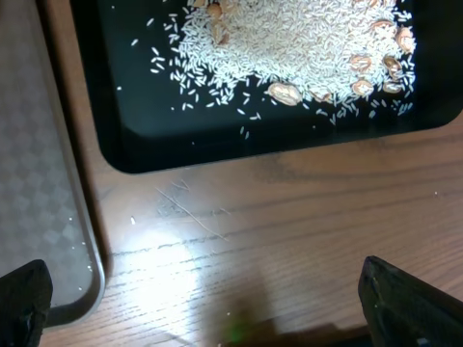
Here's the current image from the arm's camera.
Q: How far does the TCP still need to travel forward to reach the level of the black tray at x=155, y=138? (in inches) Just the number.
A: 7.1
Q: What lateral offset separates the black tray at x=155, y=138 from the gripper's fingertips? (in inches)
A: left 1.5
